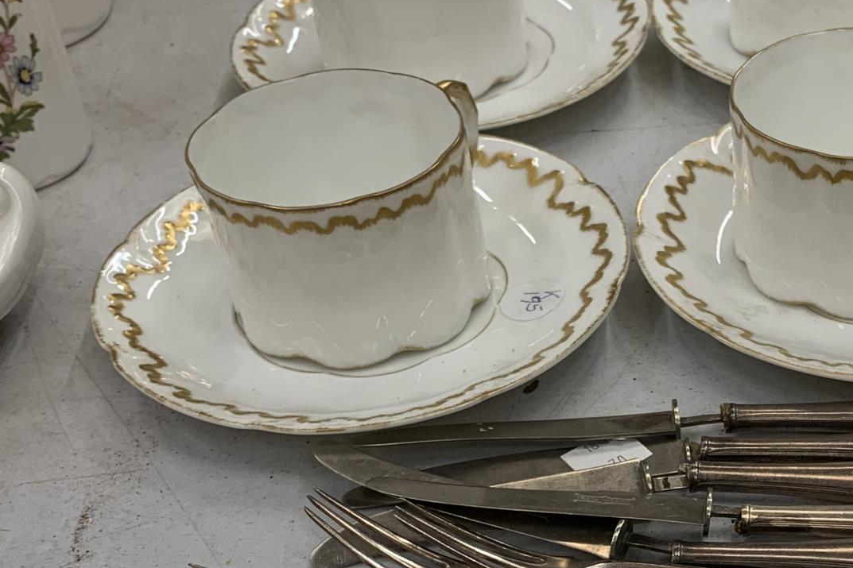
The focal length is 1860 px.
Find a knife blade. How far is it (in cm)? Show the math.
Pixel: (509, 494)
Opposite edges: (318, 458), (707, 518)
Size in pixels = √((707 - 318)² + (518 - 458)²) = 394 px
True size ≈ 9.0 cm
Distance from the camera = focal length · true size / size in pixels = 1860 · 9.0 / 394 = 42.5 cm
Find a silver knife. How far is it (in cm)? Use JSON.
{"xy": [725, 413], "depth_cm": 44.0}
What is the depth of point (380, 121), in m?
0.47
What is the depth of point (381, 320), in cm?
43.6
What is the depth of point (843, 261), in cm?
44.2
